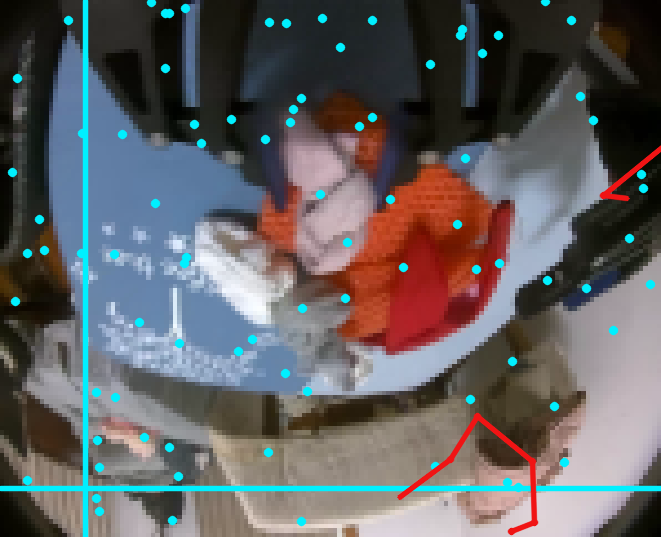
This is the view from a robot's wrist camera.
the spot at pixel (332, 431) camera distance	521 millimetres
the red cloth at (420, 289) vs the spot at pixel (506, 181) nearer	The red cloth at (420, 289)
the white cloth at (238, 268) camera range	125 millimetres
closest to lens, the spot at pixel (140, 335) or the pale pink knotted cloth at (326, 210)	The pale pink knotted cloth at (326, 210)
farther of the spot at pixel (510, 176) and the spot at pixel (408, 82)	The spot at pixel (510, 176)
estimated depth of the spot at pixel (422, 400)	1822 millimetres
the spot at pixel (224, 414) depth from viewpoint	499 millimetres
